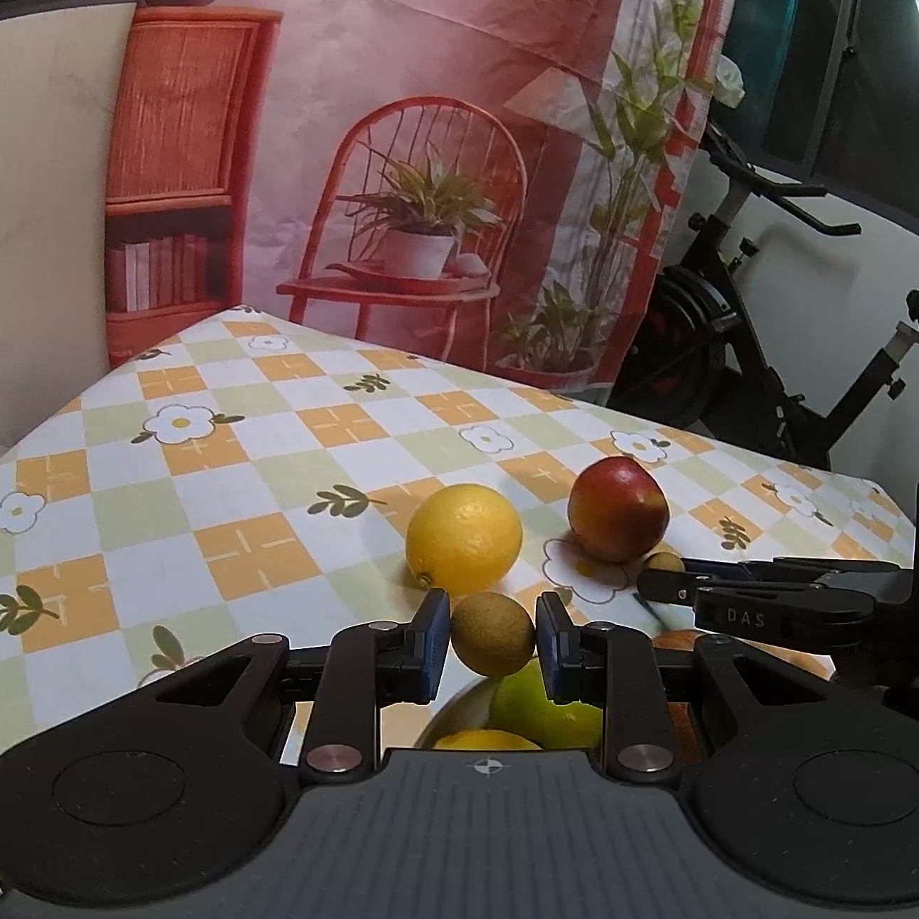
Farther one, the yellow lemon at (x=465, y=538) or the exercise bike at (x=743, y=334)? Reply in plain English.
I think the exercise bike.

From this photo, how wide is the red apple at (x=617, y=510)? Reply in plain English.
Roughly 0.06 m.

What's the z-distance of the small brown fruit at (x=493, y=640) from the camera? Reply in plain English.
About 0.14 m from the camera.

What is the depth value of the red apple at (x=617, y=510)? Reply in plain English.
Depth: 0.29 m.

